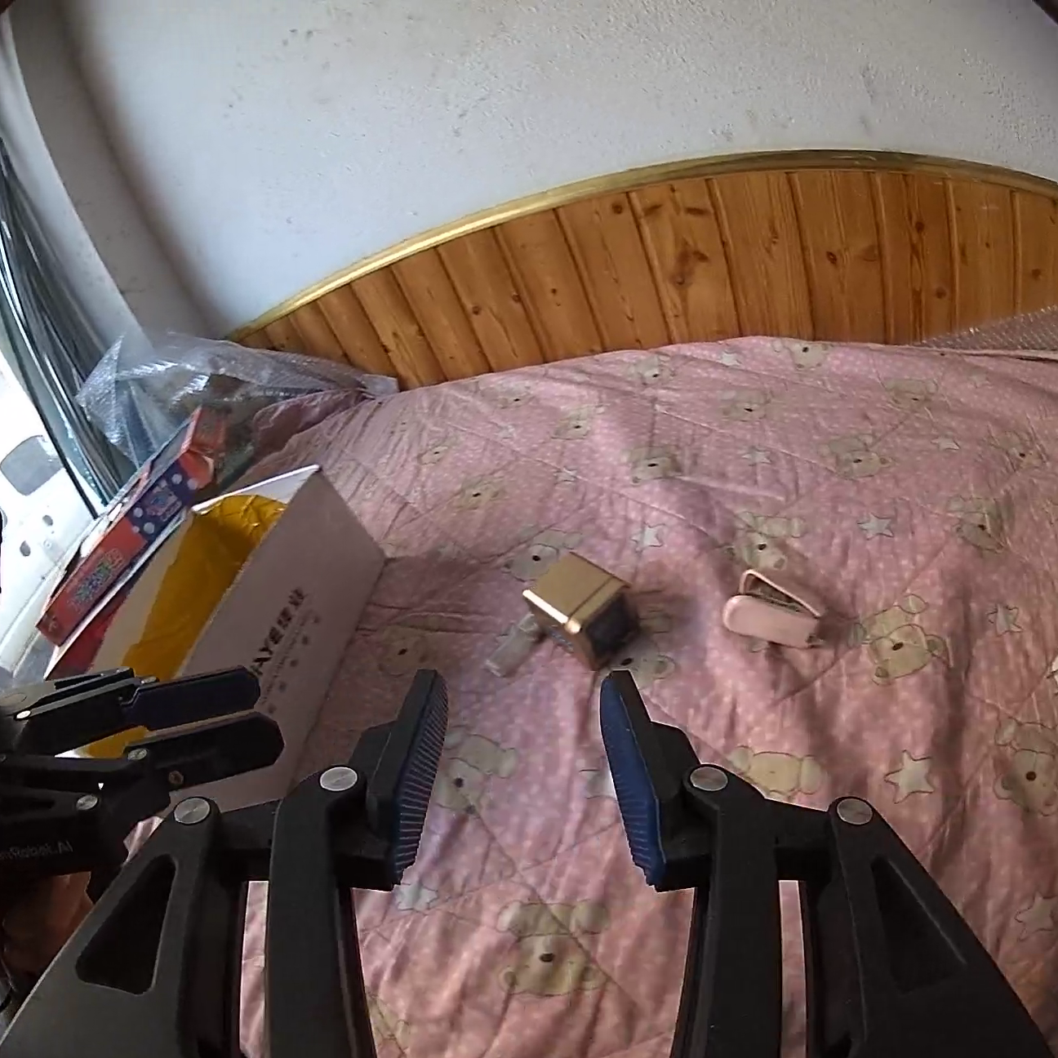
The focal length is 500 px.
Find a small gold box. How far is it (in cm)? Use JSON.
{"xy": [583, 606], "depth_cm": 28.9}
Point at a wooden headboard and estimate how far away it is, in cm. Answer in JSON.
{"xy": [809, 245], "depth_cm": 39.9}
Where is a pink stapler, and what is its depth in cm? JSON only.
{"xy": [777, 610], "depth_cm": 25.7}
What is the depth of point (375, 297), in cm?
68.2
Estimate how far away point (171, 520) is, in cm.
64.1
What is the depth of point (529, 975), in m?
0.185
